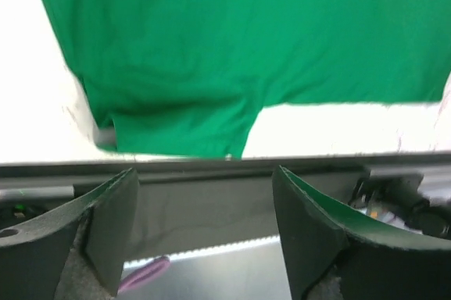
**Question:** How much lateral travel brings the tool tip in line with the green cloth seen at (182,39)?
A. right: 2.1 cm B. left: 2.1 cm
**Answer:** B

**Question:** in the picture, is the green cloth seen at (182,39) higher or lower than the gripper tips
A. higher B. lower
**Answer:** A

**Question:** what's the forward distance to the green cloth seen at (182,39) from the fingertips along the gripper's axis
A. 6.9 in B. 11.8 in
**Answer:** A

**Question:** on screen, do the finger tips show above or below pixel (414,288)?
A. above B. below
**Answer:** A

